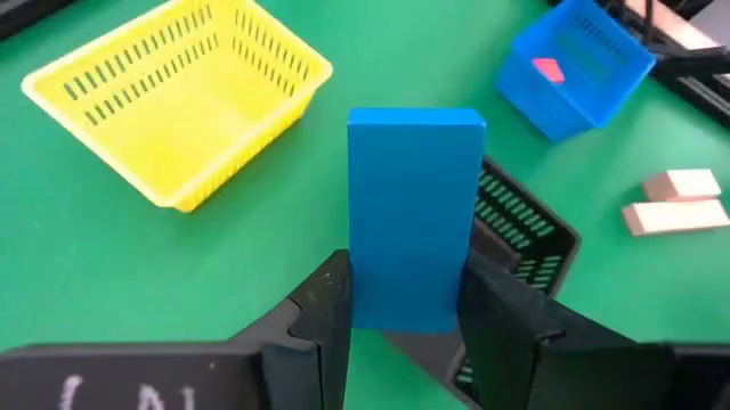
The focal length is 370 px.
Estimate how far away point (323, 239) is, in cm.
27.3
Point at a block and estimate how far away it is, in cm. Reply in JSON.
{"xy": [414, 146], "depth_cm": 8.1}
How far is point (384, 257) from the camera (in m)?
0.10
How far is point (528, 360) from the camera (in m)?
0.06
